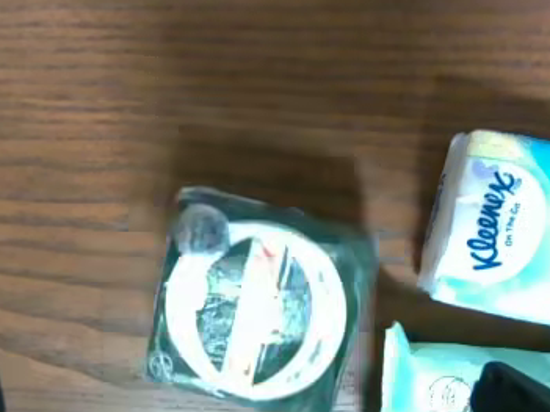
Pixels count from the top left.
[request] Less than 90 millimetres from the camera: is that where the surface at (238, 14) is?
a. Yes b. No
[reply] b
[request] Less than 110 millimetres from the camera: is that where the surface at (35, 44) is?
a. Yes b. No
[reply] b
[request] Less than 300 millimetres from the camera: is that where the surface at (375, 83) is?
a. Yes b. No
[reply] a
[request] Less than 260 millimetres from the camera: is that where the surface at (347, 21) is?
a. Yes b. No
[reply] a
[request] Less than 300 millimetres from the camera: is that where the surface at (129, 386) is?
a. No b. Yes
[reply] b
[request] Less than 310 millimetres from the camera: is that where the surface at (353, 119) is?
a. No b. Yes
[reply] b
